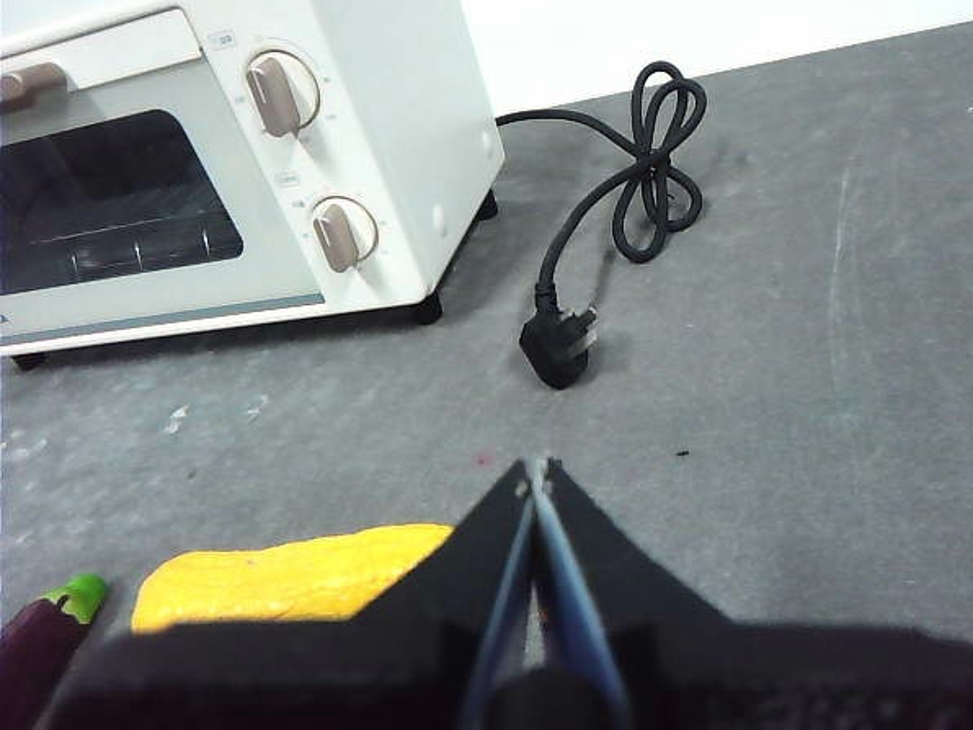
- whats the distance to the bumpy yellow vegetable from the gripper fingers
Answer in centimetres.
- It's 14.3 cm.
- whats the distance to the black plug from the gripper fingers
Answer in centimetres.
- It's 21.5 cm.
